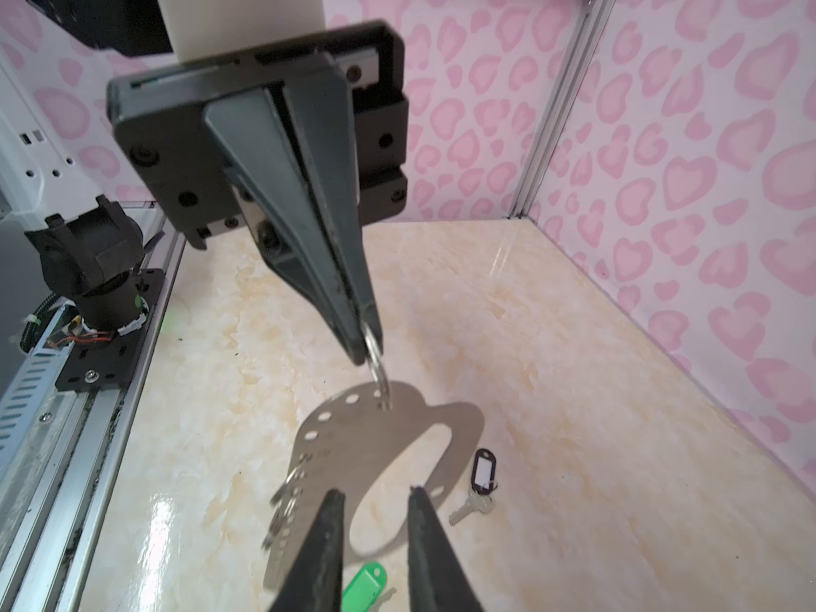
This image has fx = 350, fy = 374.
Query: Is the target, the black-tagged key at (x=482, y=473), left or right of where the fingers are?
A: left
B: right
Result: B
Query: L/R offset to the green-tagged key at (x=365, y=585) from the tips? [centimetres]
Result: 0.6 cm left
Query: Work out whether, in its camera frame, the gripper shifts up or down to point straight at the green-tagged key at (x=365, y=585).
A: up
B: down
Result: B
Query: Compute the distance along the gripper's forward axis from the finger tips to the black-tagged key at (x=482, y=473).
A: 18.3 cm
B: 11.1 cm
C: 30.5 cm
Result: A
